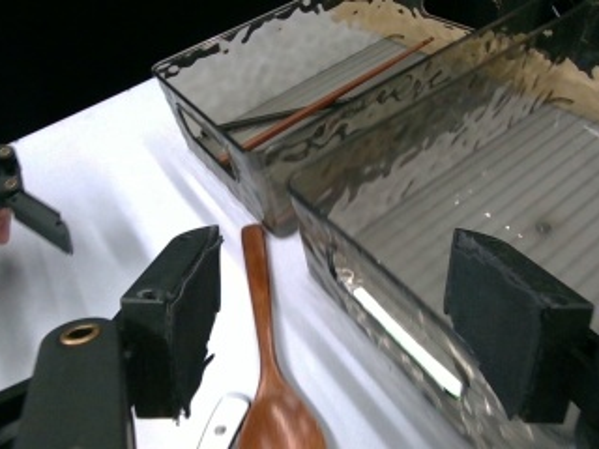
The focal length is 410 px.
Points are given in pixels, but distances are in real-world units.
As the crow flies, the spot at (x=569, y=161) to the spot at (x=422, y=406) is 8.0 in.
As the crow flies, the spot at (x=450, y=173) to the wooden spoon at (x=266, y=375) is 7.5 in.
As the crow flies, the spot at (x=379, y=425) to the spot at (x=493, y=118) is 8.7 in.
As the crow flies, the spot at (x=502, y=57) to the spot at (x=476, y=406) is 8.2 in.
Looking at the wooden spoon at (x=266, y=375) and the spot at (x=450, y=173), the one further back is the spot at (x=450, y=173).
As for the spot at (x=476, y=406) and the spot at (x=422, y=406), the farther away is the spot at (x=422, y=406).
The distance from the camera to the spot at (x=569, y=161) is 11.2 in.
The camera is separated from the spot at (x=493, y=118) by 11.5 in.
